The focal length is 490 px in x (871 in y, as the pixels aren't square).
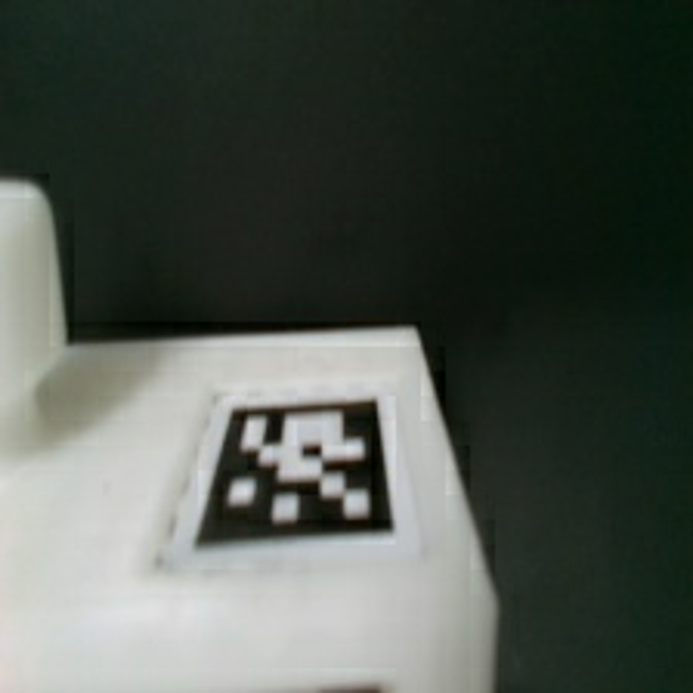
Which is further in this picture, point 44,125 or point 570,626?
point 570,626

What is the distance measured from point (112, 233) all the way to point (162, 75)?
17 mm

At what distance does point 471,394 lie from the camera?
0.089 metres

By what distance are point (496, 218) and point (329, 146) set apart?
0.029 meters

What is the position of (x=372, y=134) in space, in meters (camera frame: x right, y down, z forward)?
(0.004, -0.019, 0.080)

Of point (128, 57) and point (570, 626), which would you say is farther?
point (570, 626)

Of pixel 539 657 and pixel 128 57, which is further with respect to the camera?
pixel 539 657

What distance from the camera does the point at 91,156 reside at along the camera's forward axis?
0.260 ft

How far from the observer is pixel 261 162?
80 millimetres

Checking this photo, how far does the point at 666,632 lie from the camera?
10.0 cm

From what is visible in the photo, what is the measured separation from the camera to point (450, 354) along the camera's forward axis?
3.45 inches

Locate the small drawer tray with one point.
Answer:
(301, 465)

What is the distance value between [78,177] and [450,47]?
61 mm

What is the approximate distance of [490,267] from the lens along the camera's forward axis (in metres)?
0.085

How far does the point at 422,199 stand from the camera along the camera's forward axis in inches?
3.25

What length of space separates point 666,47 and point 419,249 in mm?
44

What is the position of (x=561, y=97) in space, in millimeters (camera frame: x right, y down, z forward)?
(34, -22, 80)

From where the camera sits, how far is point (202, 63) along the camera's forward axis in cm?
7.7
